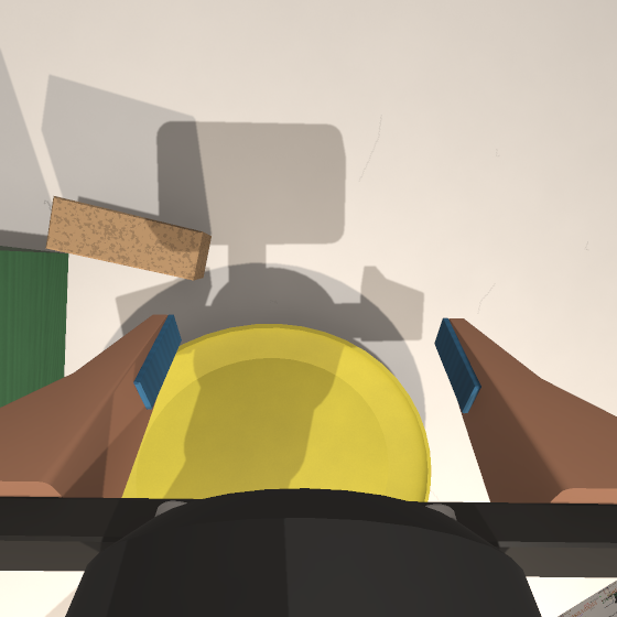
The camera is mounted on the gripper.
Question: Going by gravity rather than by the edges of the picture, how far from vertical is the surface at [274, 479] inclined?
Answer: 90°

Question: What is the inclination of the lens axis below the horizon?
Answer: 79°

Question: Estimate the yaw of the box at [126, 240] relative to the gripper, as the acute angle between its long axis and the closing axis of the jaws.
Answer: 12°

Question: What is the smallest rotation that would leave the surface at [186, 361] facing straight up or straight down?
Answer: 28°

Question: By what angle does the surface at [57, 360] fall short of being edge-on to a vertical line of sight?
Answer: 0°

